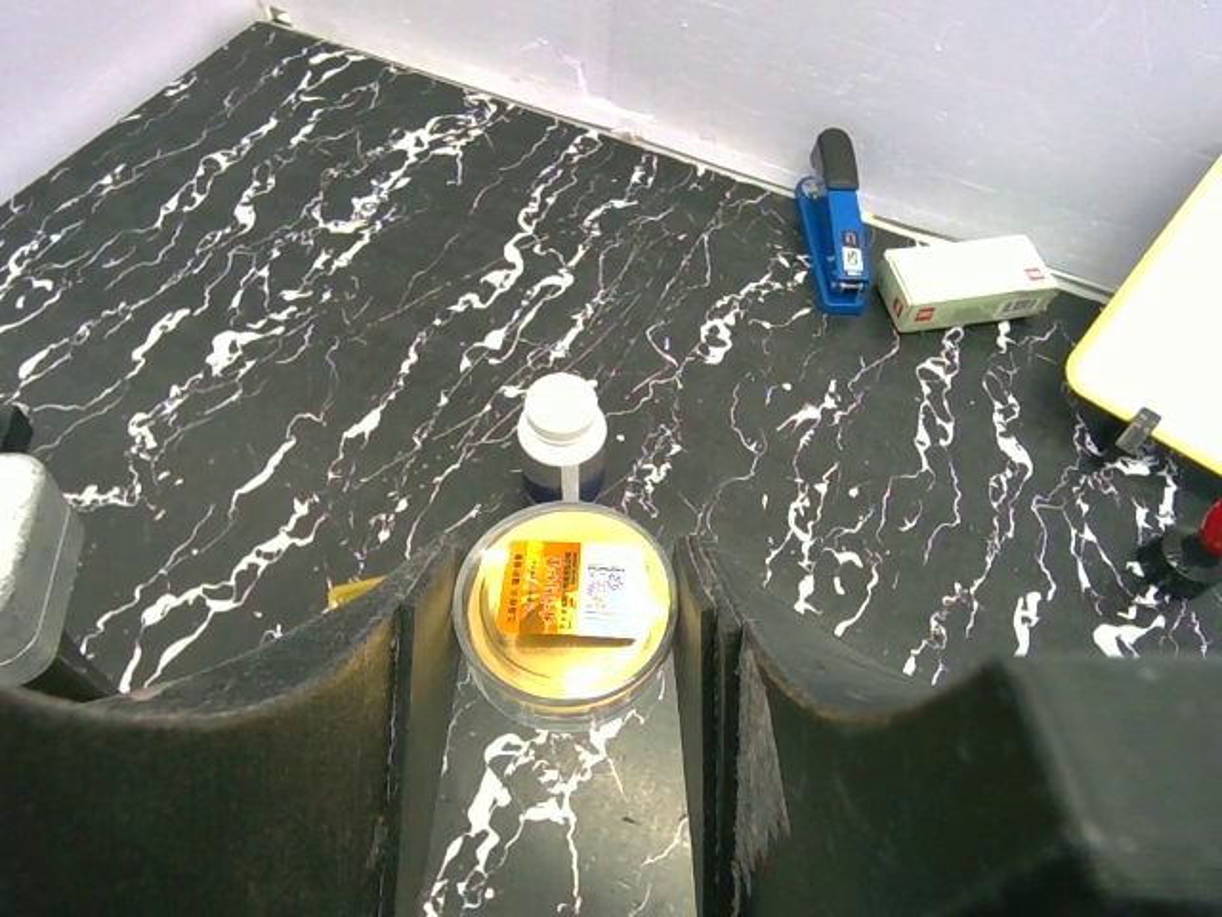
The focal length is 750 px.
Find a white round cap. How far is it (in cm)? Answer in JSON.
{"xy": [562, 402], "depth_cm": 40.5}
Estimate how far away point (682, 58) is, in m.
0.621
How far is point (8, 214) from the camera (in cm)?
58.8
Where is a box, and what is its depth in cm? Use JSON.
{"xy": [940, 285], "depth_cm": 53.7}
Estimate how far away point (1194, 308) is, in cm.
48.2
